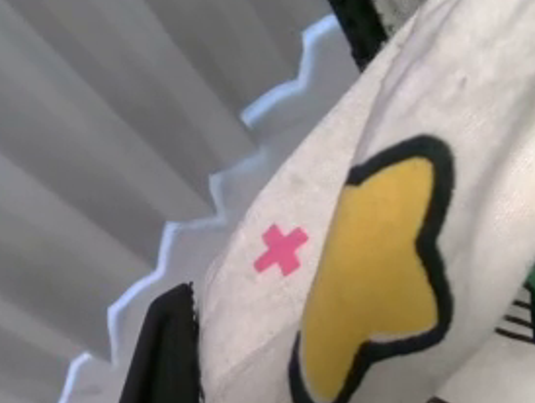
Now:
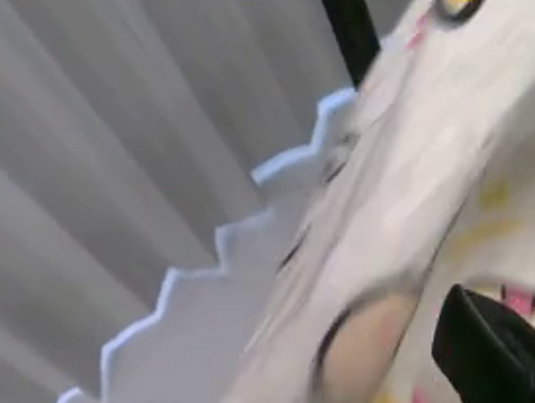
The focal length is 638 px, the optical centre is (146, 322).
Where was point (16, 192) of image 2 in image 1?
[2, 162]
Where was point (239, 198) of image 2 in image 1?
[230, 143]
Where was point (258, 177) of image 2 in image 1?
[248, 118]
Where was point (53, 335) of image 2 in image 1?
[57, 303]
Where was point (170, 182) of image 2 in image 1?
[158, 135]
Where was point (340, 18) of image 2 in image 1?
out of view
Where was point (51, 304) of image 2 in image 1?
[51, 272]
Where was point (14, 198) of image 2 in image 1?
[1, 169]
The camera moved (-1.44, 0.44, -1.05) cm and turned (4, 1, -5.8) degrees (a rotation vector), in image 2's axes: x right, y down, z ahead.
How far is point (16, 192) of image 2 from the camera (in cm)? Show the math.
Match in image 1: (2, 162)
Lens distortion: small
Without the rotation = (2, 162) rotated by (-4, -1, 5.8) degrees = (7, 194)
Parallax in x = 7 - 16 = -9 px, too small to triangulate
Depth ≈ 121.8 cm
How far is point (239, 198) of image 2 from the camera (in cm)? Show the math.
Match in image 1: (230, 143)
Lens distortion: small
Without the rotation = (230, 143) rotated by (-4, -1, 5.8) degrees = (233, 199)
Parallax in x = 233 - 239 = -6 px, too small to triangulate
Depth ≈ 148.8 cm
